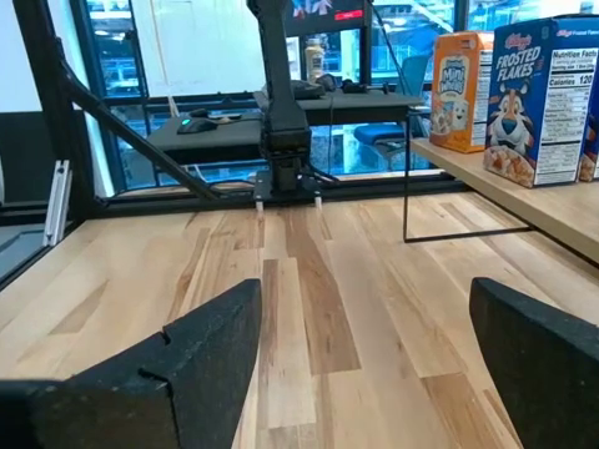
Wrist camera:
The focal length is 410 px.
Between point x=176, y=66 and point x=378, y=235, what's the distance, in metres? 2.863 metres
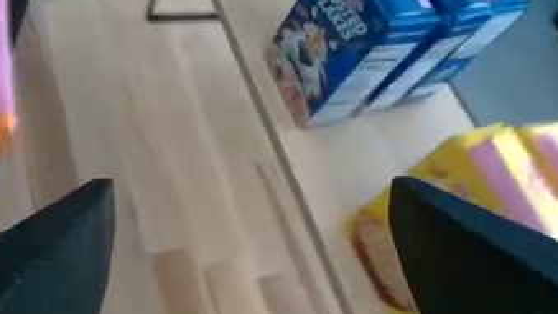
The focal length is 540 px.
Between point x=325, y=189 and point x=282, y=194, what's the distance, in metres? 0.169 metres
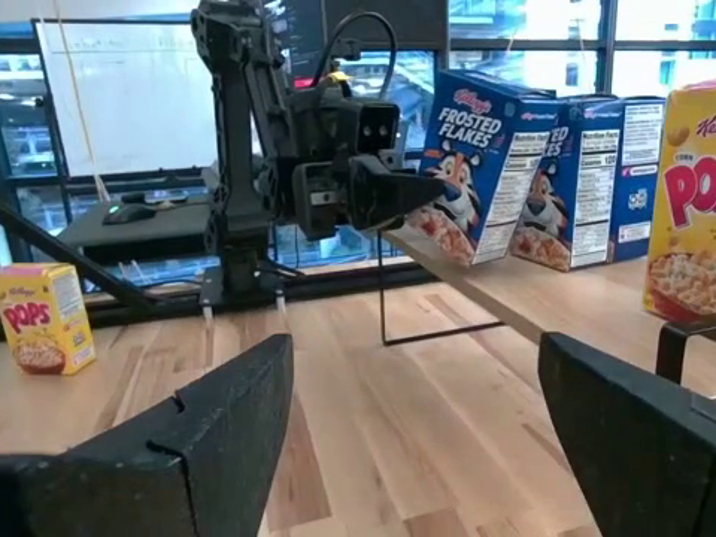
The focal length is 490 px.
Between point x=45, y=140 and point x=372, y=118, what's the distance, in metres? 3.454 metres
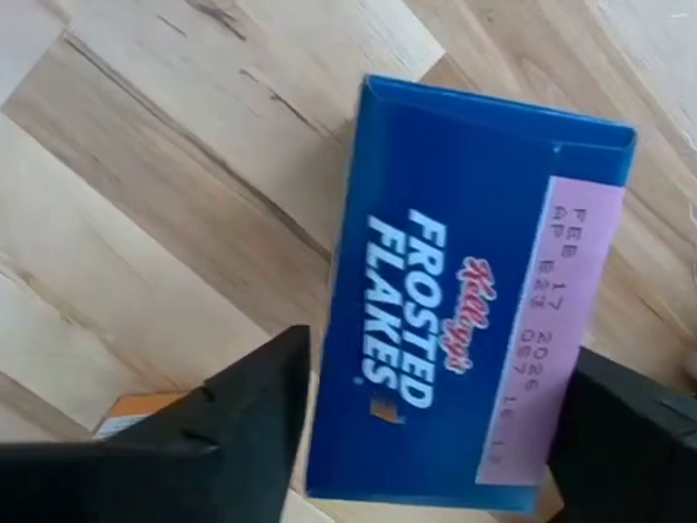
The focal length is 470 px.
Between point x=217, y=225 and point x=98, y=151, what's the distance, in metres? 0.051 metres
